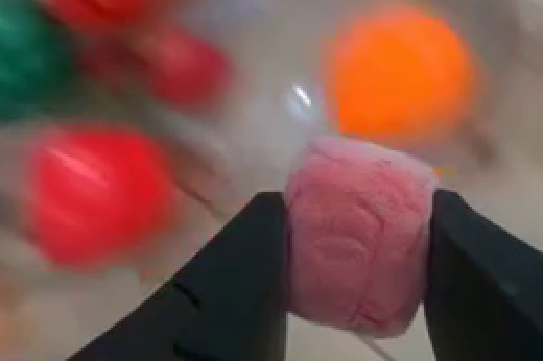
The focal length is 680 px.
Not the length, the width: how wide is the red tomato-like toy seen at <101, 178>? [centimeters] 5.4 cm
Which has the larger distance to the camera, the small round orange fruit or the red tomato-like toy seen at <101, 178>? the red tomato-like toy
